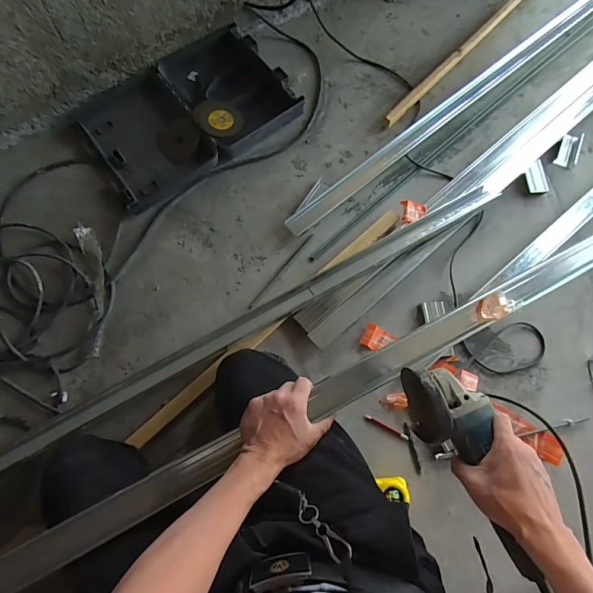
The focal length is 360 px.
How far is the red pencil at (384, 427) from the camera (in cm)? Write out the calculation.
Opposite edges: (364, 415), (409, 440)
Actual size across the view ≈ 10.5 cm
Size in the image = √((409 − 364)² + (440 − 415)²) = 51 px
Depth = focal length × actual size / size in the image = 360 × 10.5 / 51 = 74.1 cm
